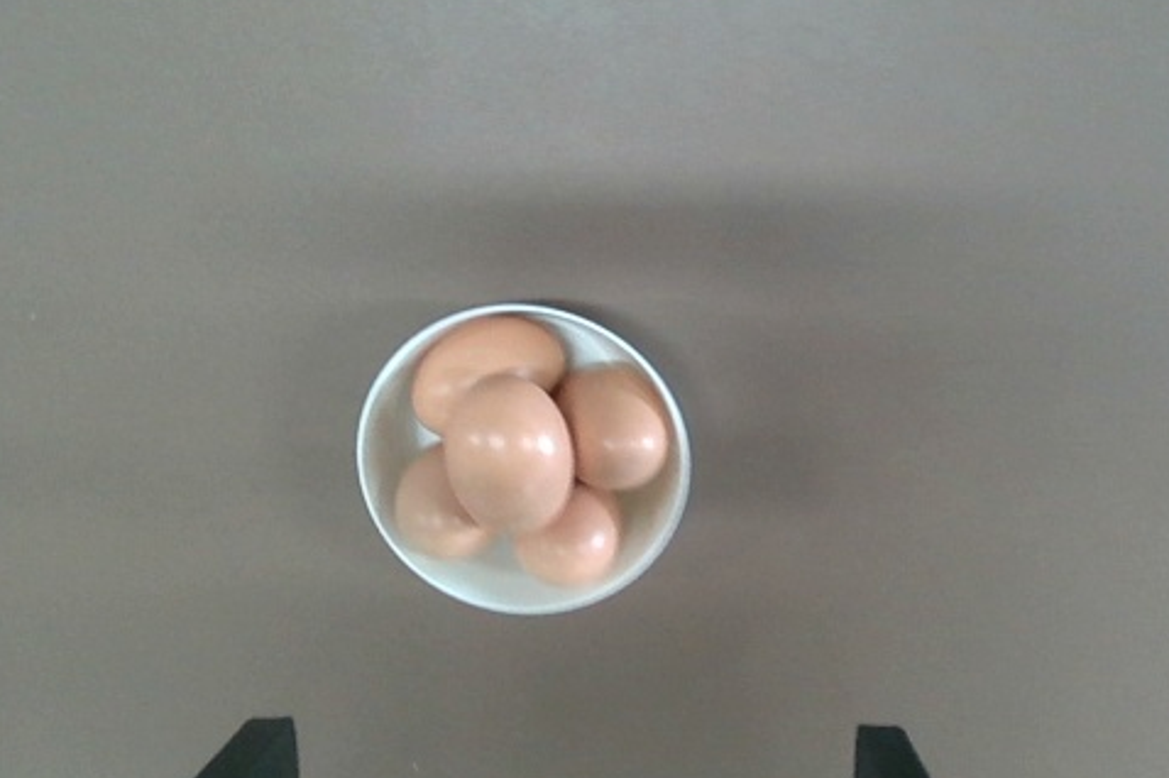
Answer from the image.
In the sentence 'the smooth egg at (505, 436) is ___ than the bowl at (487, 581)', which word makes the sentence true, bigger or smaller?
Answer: smaller
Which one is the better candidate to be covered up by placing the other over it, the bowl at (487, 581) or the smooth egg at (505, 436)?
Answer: the smooth egg
